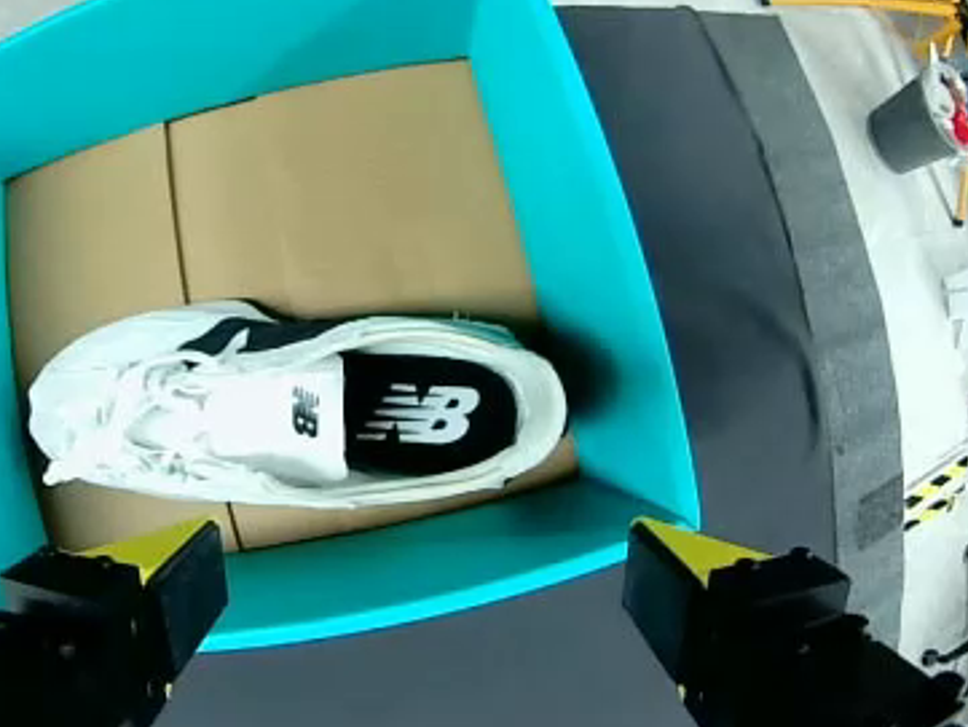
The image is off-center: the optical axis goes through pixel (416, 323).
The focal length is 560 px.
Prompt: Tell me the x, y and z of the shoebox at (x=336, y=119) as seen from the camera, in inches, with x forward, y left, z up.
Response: (13.5, 2.3, 5.1)

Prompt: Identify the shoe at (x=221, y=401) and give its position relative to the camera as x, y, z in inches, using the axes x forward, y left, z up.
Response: (9.1, 3.5, -1.3)

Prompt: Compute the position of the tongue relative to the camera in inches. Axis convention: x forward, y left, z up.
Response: (9.0, 2.5, -1.7)

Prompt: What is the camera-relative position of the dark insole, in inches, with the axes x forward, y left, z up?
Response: (11.0, 0.1, -1.8)

